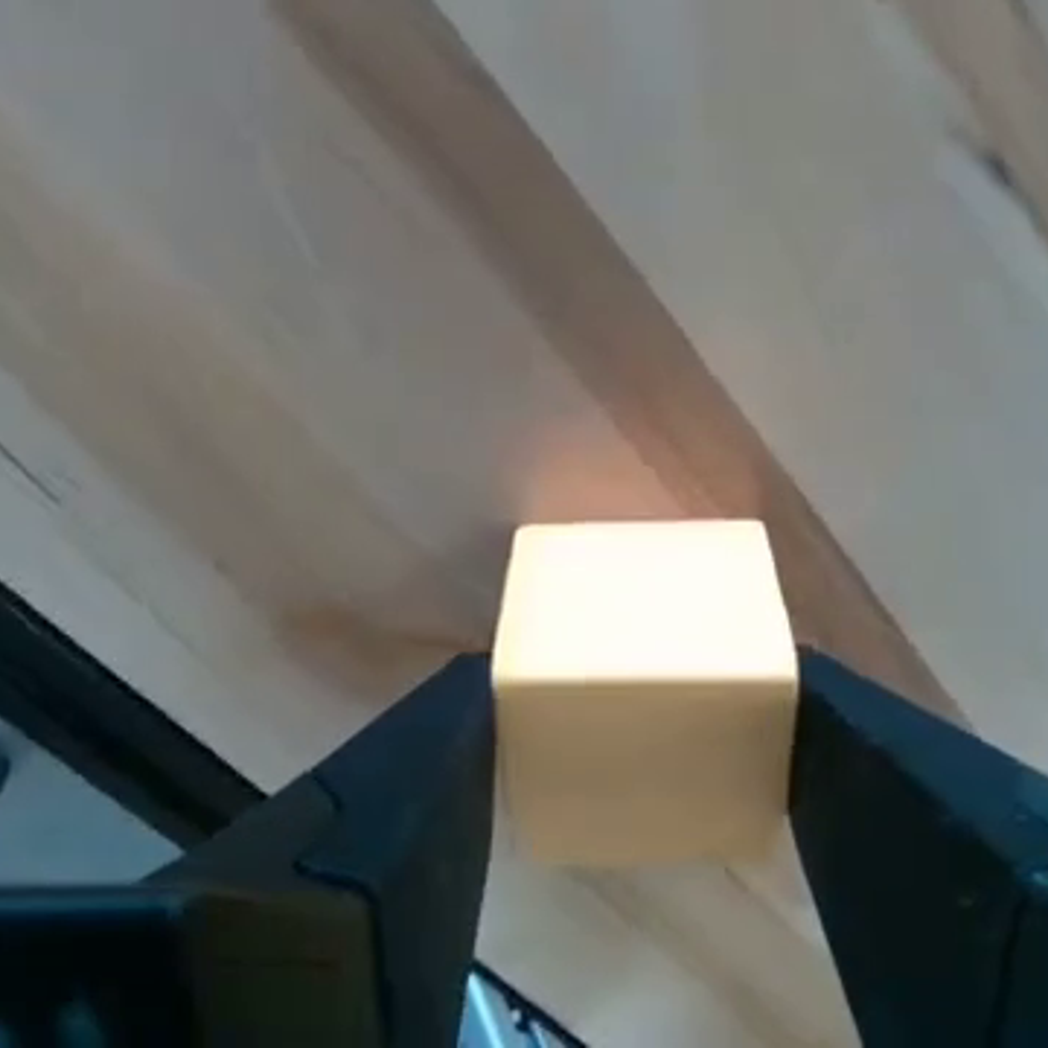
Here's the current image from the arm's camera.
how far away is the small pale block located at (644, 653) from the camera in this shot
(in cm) approx. 9.4 centimetres
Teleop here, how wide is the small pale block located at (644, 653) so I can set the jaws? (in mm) approx. 29 millimetres
